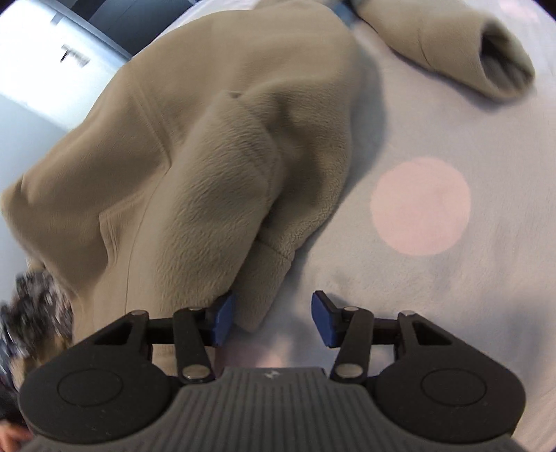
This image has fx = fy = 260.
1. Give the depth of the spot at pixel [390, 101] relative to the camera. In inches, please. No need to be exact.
7 in
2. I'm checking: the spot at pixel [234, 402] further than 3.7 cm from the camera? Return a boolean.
true
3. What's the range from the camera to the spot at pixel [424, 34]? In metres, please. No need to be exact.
0.13 m
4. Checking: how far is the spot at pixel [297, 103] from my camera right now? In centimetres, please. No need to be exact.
14 cm
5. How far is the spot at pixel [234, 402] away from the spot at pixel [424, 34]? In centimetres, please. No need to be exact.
24 cm
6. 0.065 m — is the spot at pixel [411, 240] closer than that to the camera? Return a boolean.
false
